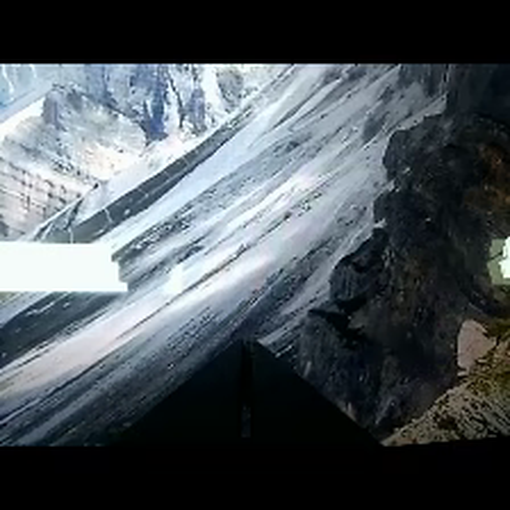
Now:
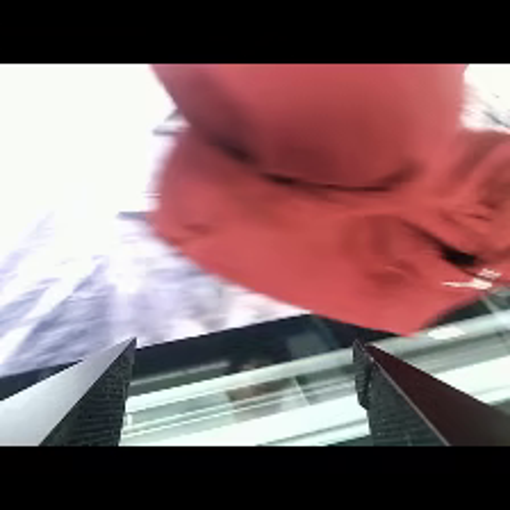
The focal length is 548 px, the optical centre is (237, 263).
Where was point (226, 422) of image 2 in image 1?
out of view
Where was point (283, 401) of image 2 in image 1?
out of view
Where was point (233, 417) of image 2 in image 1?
out of view
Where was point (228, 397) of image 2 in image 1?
out of view
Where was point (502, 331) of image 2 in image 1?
out of view
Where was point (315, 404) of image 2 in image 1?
out of view
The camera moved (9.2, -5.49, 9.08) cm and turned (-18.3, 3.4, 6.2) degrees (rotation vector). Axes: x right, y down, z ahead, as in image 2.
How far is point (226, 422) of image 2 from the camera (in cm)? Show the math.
Match in image 1: out of view, so can't triangulate
Depth ≈ 41.6 cm
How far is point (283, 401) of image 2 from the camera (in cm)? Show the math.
Match in image 1: out of view, so can't triangulate
Depth ≈ 42.3 cm
